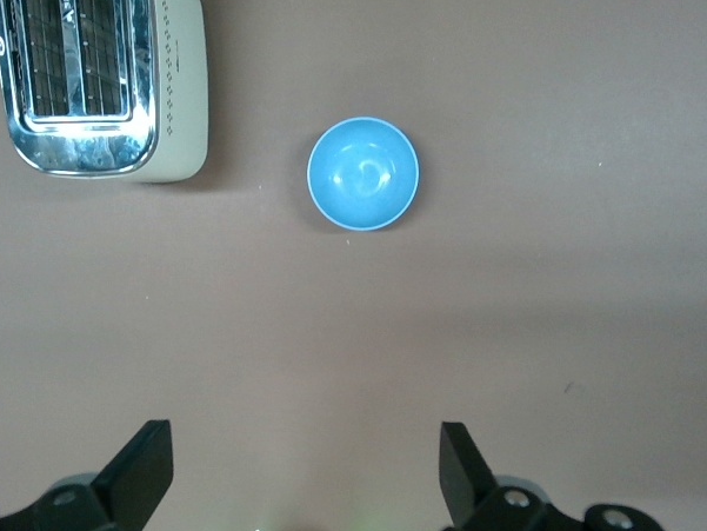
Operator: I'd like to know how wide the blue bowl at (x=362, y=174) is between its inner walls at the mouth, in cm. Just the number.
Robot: 13
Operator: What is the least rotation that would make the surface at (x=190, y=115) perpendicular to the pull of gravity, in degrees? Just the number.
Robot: 89
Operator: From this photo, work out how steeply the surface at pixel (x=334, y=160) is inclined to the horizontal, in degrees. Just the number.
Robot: 22
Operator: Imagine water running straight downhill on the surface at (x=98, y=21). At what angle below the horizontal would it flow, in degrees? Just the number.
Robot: 61
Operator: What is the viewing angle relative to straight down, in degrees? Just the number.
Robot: 8
